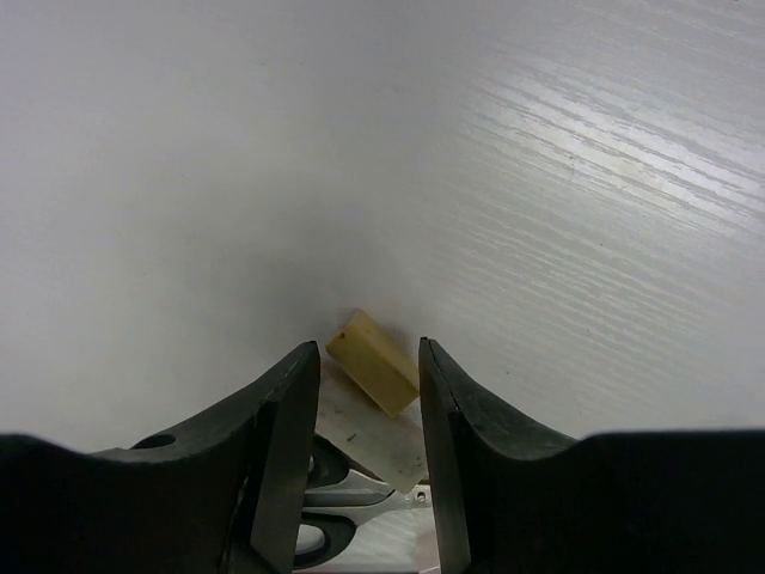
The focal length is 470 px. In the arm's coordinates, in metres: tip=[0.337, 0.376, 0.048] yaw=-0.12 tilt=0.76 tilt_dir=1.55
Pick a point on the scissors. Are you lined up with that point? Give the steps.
Scissors: at (343, 499)
Going straight down, the gripper lands at: (369, 349)
Offset right in the picture: about -0.013 m
Offset up in the picture: about -0.061 m
Picture right, in the arm's axes = (cos(yaw), sin(yaw)) = (cos(-0.12), sin(-0.12)) = (0.993, -0.120)
Picture up, in the arm's axes = (-sin(yaw), cos(yaw)) = (0.120, 0.993)
Move = offset right * picture right + offset up * picture up = -0.013 * (0.993, -0.120) + (-0.061) * (0.120, 0.993) = (-0.020, -0.059) m
Goal = tip + move = (0.337, 0.376) + (-0.020, -0.059) = (0.317, 0.317) m
Distance to move = sqrt((-0.020)^2 + (-0.059)^2) = 0.062 m
Lined up (within 0.02 m)? 0.062 >= 0.02, so no
